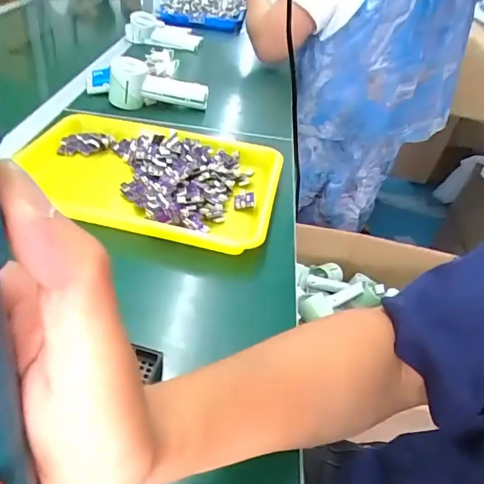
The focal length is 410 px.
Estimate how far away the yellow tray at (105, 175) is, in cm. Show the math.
Endpoints: (16, 154), (272, 211)
Actual span ≈ 34.8 cm
Apparent span = sqrt((272 - 16)^2 + (211 - 154)^2) = 262 px
Depth = focal length * actual span / apparent span = 410 * 34.8 / 262 = 54.5 cm
